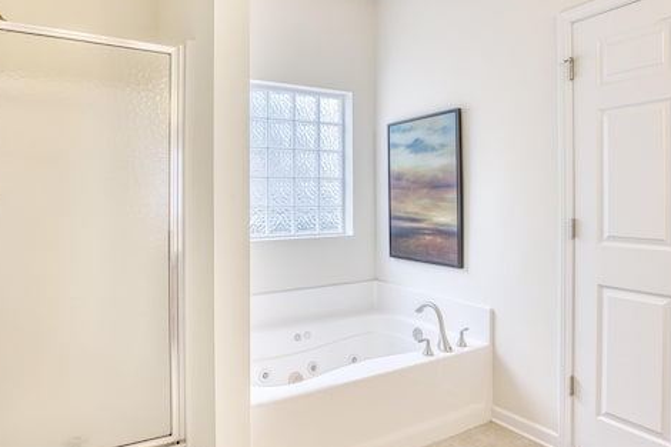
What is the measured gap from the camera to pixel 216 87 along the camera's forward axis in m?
1.56

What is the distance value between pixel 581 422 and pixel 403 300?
128cm

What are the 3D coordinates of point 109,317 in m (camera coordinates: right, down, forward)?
(-0.95, 0.39, 1.79)

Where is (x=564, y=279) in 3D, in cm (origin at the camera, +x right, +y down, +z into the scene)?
(112, 27, 217)

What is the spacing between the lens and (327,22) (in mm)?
3075

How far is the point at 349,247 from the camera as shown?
129 inches

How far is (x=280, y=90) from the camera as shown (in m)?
3.00

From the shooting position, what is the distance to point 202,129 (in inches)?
66.5

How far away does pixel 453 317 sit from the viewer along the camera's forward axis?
2.75 meters

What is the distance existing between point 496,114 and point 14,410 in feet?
8.74

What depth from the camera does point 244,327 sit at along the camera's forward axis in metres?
1.67

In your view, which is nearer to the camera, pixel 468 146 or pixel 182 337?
pixel 182 337

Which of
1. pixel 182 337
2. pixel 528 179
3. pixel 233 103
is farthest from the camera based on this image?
pixel 528 179

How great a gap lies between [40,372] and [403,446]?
1668 mm

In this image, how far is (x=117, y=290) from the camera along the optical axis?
1806 mm

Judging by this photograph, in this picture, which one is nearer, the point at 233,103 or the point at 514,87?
the point at 233,103

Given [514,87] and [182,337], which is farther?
[514,87]

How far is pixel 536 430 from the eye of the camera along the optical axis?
2329 millimetres

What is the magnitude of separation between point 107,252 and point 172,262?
261 millimetres

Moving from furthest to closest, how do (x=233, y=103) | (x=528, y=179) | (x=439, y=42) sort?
(x=439, y=42), (x=528, y=179), (x=233, y=103)

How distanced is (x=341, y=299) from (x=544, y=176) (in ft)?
5.36

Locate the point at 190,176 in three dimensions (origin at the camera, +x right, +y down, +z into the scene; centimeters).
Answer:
(-62, -20, 181)

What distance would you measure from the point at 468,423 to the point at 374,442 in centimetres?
66
